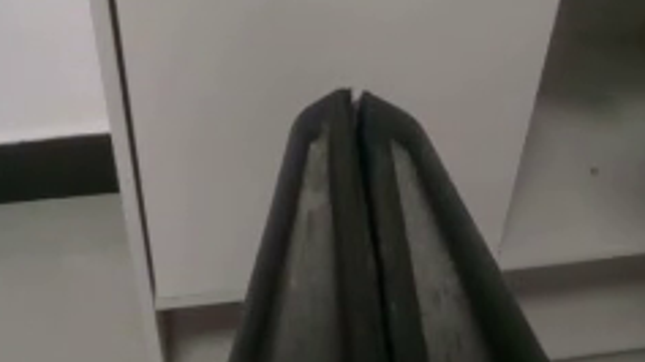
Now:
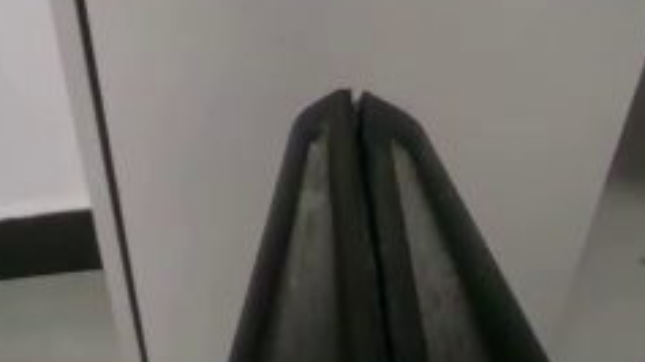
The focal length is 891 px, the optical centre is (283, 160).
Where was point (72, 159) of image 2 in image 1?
[82, 84]
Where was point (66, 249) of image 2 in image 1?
[76, 171]
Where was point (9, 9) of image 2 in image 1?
out of view
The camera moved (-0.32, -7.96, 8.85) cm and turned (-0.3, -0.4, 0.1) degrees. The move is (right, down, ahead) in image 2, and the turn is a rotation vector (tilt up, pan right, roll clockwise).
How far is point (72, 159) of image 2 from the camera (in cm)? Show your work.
Match in image 1: (82, 84)
Lens distortion: small
With the camera's turn undone = (82, 84) rotated by (0.3, 0.4, -0.1) degrees = (88, 80)
Disparity in y = 80 - 159 = -79 px
Pixels from centre = 80 - 160 = -80 px
Depth = (focal length * move down - pixels from centre * move ahead) / disparity = (891 * (-7.96) - (-80) * 8.85) / (-79) = (-7092.36 - (-708)) / (-79) = -6384.36 / (-79) = 80.8 cm
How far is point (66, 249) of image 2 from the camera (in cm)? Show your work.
Match in image 1: (76, 171)
Lens distortion: small
With the camera's turn undone = (76, 171) rotated by (0.3, 0.4, -0.1) degrees = (83, 167)
Disparity in y = 167 - 249 = -82 px
Pixels from centre = 167 - 160 = 7 px
Depth = (focal length * move down - pixels from centre * move ahead) / disparity = (891 * (-7.96) - 7 * 8.85) / (-82) = (-7092.36 - 61.95) / (-82) = -7154.31 / (-82) = 87.2 cm
